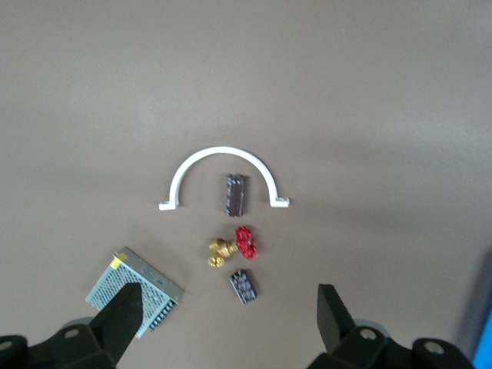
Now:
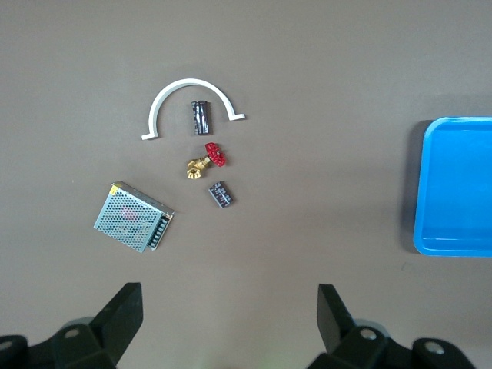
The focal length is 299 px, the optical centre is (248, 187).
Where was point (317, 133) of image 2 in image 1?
[373, 235]
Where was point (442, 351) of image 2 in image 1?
on the gripper
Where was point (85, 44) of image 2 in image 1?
[106, 81]
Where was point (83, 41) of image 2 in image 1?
[104, 76]
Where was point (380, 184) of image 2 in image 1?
[438, 306]
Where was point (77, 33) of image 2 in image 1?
[98, 66]
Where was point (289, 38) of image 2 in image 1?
[362, 117]
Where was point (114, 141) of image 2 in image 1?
[124, 201]
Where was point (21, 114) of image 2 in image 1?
[16, 151]
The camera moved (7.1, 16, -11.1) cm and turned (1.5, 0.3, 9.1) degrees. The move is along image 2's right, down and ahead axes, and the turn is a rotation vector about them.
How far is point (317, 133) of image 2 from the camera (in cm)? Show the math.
In image 1: (373, 235)
Lens distortion: small
Corrected for the turn = (373, 235) rotated by (-1.5, -0.3, -9.1) degrees = (378, 223)
Disparity in y = 223 - 133 = 90 px
Pixels from centre = 223 - 187 = 36 px
Depth = (focal length × move down - pixels from centre × move ahead) / disparity = (299 × 16 - 36 × (-11.1)) / 90 = (4784 - (-399.6)) / 90 = 5183.6 / 90 = 57.6 cm
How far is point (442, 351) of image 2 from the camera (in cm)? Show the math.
In image 1: it moves with the camera, so can't triangulate
Depth by eye ≈ 9.3 cm
